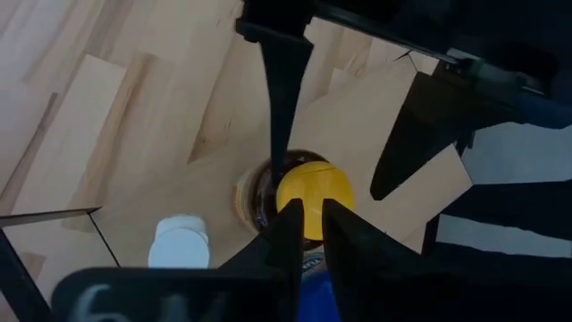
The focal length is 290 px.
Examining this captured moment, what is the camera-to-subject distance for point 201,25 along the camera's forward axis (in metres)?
0.346

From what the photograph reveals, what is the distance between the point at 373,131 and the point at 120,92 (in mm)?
290

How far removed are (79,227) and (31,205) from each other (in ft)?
0.155

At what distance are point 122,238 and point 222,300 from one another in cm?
26.6

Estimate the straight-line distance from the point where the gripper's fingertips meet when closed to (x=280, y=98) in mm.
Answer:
53

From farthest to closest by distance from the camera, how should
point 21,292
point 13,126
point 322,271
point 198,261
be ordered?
point 13,126, point 322,271, point 198,261, point 21,292

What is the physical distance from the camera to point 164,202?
0.270 metres

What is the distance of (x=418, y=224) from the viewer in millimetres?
358

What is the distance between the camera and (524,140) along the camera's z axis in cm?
114.8

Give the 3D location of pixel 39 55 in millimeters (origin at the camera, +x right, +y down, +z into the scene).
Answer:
(-253, -111, 292)

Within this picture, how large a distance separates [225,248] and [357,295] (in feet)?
0.761

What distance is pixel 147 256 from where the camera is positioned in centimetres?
26.0

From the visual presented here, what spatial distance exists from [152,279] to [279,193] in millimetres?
138

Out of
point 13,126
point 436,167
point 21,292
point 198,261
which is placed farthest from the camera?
point 436,167

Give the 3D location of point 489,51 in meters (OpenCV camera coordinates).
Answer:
(0.084, -0.047, 0.119)

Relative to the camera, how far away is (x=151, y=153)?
0.314 m

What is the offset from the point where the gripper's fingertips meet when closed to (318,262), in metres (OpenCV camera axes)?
(0.017, 0.069, 0.148)

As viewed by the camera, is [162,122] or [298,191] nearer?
[298,191]

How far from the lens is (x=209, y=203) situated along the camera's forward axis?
28.2cm

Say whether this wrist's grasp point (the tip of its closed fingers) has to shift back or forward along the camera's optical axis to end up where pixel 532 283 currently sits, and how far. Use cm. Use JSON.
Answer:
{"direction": "back", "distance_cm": 7.4}

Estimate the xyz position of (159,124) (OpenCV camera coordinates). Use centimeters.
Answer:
(-14.2, -4.3, 32.0)

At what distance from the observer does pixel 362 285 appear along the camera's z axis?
6.5cm

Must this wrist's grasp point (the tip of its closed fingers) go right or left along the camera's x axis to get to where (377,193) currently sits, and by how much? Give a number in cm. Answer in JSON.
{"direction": "right", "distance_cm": 4.0}

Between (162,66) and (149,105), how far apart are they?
4.7 centimetres

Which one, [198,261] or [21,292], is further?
[198,261]

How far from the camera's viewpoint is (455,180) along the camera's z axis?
1.252ft
